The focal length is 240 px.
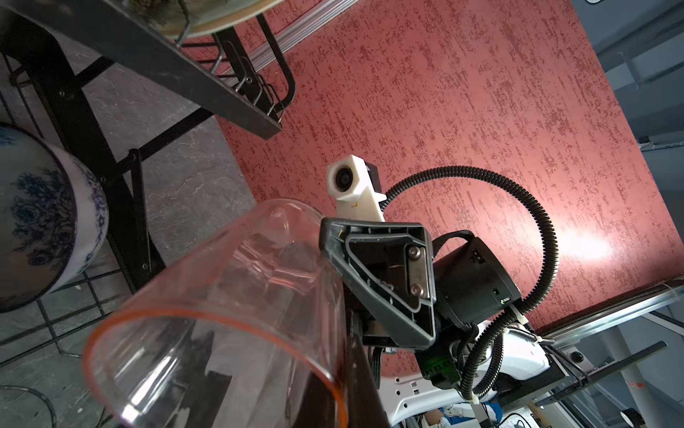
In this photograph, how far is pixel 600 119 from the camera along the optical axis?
60.8 centimetres

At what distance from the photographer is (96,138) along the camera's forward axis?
0.254m

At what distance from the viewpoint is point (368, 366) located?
0.078 meters

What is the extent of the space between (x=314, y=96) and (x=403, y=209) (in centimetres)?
39.9

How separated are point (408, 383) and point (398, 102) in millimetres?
612

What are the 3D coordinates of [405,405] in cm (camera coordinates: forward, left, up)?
(38.1, -10.4, -28.5)

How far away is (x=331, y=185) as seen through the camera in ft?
0.717

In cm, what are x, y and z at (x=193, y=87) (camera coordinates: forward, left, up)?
(11.8, 7.2, 5.7)

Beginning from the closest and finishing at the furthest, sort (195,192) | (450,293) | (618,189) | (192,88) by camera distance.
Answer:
(192,88)
(450,293)
(195,192)
(618,189)

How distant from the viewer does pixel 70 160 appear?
167 millimetres

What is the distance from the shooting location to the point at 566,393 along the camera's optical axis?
1.073 feet

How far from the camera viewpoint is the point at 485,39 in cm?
62.4

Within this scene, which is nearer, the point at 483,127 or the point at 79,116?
the point at 79,116

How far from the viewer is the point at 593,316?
25.75 inches

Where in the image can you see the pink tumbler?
(229,296)

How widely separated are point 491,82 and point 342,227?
733mm

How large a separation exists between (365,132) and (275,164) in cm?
28.2

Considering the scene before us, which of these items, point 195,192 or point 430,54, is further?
point 430,54
